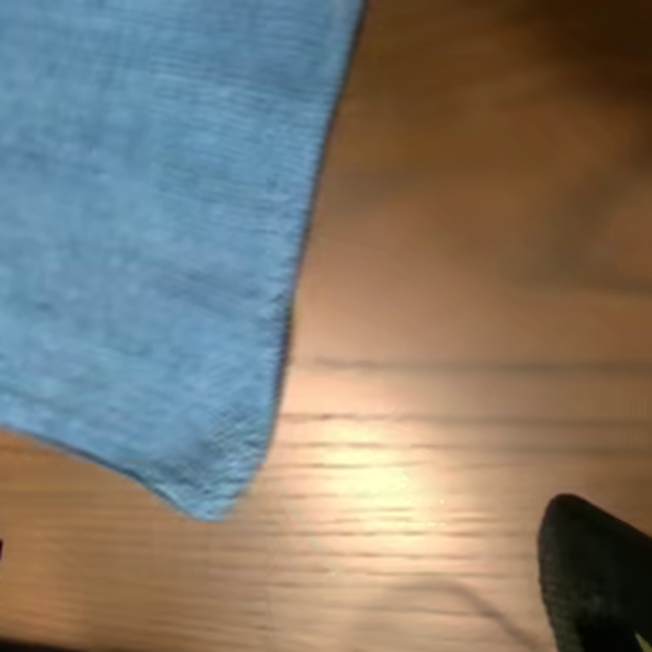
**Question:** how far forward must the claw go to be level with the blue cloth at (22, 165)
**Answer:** 6.2 inches

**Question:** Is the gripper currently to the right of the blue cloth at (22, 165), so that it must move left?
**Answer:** Yes

